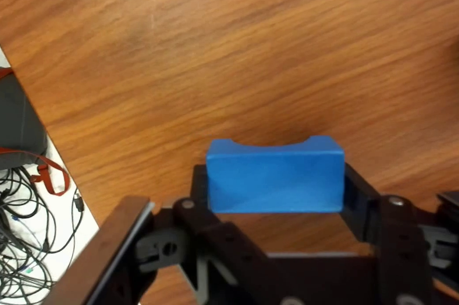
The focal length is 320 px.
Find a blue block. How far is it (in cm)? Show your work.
Position in the image: (281, 179)
Opposite edges: (207, 174), (344, 174)
Span in the image = 344 - 207 = 137 px
Actual span ~ 6.2 cm
Distance from the camera = focal length * actual span / span in the image = 320 * 6.2 / 137 = 14.5 cm
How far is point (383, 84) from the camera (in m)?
0.174
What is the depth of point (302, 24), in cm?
17.2
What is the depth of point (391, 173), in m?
0.185
